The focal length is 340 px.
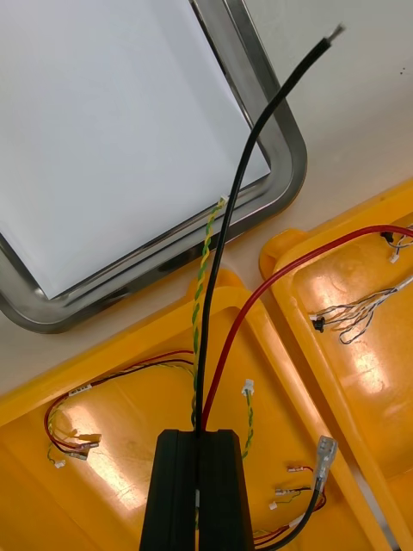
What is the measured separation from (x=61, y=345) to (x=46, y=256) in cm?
8.5

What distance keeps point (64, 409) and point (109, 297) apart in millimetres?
139

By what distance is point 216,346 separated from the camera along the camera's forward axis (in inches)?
12.25

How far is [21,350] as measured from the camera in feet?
1.005

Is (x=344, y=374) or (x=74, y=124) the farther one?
(x=344, y=374)

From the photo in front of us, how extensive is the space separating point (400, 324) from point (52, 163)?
0.332 m

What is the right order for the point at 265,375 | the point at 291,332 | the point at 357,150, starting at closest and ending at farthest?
the point at 291,332
the point at 357,150
the point at 265,375

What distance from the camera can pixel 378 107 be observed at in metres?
0.261

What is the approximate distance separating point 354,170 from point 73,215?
0.229m

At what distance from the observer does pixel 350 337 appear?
31.7cm

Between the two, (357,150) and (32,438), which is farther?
(32,438)

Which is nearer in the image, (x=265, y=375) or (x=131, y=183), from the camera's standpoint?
(x=131, y=183)

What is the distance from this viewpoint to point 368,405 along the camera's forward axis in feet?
1.125

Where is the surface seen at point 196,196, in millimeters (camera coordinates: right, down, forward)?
(-2, -62, 269)

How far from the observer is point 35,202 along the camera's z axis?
10.35 inches

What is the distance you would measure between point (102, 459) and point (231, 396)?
0.147 meters

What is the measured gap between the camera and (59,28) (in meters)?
0.229

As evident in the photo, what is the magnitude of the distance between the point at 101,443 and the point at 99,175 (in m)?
0.257

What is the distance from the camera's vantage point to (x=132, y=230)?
0.274m

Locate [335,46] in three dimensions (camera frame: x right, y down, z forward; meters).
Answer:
(0.100, -0.168, 0.247)

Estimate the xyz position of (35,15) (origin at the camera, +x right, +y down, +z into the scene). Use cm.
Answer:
(-11.0, -17.5, 22.6)

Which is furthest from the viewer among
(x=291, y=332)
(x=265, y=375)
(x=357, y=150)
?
(x=265, y=375)

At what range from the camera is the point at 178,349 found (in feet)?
1.017
